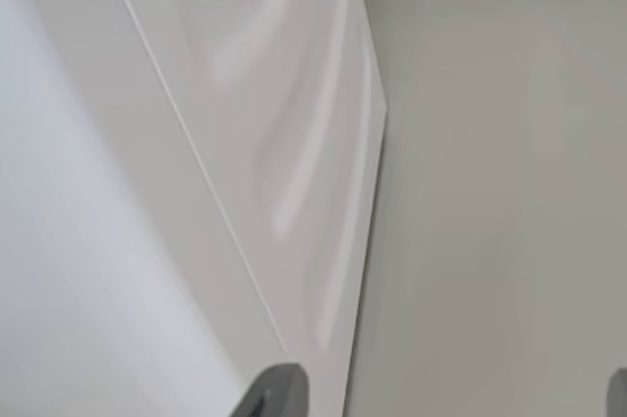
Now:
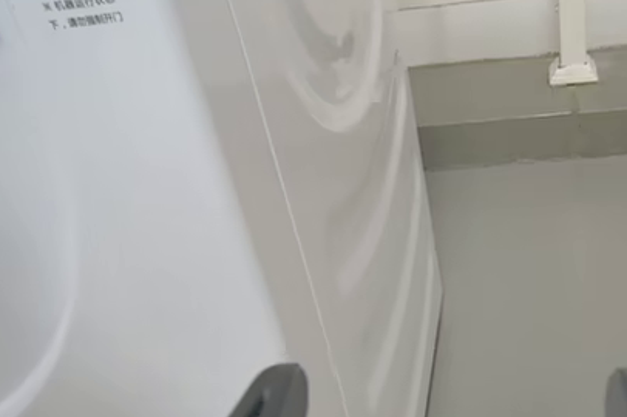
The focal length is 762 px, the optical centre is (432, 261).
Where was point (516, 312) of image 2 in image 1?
[472, 128]
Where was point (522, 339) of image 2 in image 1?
[479, 158]
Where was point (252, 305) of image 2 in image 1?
[37, 92]
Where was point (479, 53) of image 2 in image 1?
out of view
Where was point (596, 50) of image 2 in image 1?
out of view
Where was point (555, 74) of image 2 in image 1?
out of view
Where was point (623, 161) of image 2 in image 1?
out of view
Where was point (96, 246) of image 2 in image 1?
out of view
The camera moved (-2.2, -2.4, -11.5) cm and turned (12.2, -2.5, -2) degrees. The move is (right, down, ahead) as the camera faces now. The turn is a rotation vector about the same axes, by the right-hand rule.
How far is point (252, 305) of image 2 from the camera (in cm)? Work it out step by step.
Same point in image 1: (37, 92)
Lens distortion: small
With the camera's turn undone = (37, 92) rotated by (-12.2, 2.5, 2) degrees = (91, 246)
Shift in x = 91 − 252 = -161 px
Pixels from centre = 91 − 432 = -341 px
Depth = (focal length × move right − pixels from centre × move ahead) ÷ shift = (762 × (-2.2) − (-341) × (-11.5)) ÷ (-161) = (-1676.4 − 3921.5) ÷ (-161) = -5597.9 ÷ (-161) = 34.8 cm
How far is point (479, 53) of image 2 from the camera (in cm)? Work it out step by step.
Same point in image 1: out of view, so can't triangulate
Depth ≈ 117.4 cm
